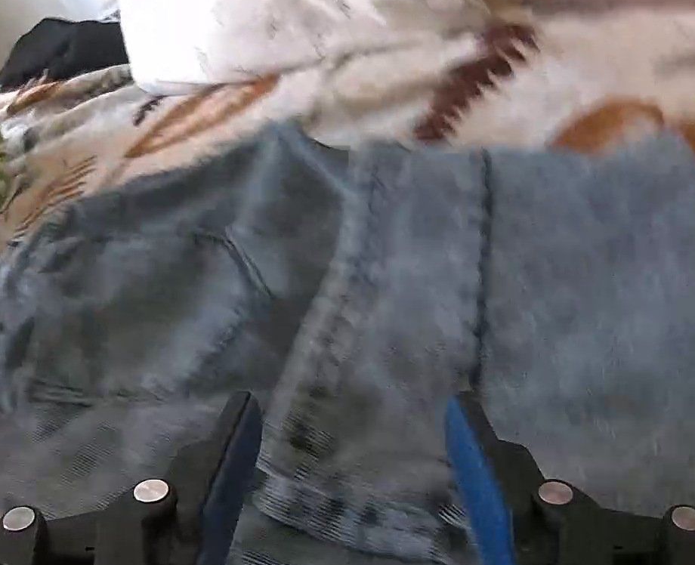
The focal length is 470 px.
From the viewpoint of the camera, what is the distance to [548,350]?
0.151m

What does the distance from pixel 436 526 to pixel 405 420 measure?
39mm

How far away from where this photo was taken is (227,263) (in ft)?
0.736

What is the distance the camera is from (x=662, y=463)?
0.109m

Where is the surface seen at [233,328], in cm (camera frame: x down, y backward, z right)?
(2.0, -19.9, -5.0)

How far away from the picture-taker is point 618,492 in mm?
111

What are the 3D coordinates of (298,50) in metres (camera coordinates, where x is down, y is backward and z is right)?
(-0.212, -0.387, -0.045)

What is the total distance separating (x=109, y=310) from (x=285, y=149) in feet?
0.425

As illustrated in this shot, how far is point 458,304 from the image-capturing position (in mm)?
172

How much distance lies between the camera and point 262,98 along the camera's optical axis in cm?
38.7

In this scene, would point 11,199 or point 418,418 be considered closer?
point 418,418

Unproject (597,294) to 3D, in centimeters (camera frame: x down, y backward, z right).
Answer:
(0.5, -15.4, 9.2)

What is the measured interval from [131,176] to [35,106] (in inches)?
13.89

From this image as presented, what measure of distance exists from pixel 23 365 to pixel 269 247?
6.09 inches

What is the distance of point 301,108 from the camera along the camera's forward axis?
0.349m

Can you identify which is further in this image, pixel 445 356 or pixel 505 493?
pixel 445 356

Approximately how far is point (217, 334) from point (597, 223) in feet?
0.556

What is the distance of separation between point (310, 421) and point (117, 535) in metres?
0.099

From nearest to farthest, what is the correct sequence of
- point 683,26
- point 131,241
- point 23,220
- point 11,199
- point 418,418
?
point 418,418, point 131,241, point 683,26, point 23,220, point 11,199

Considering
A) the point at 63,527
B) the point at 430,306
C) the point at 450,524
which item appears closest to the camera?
the point at 63,527

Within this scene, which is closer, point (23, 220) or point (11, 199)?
point (23, 220)

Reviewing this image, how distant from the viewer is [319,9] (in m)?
0.358

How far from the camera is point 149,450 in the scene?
163 mm
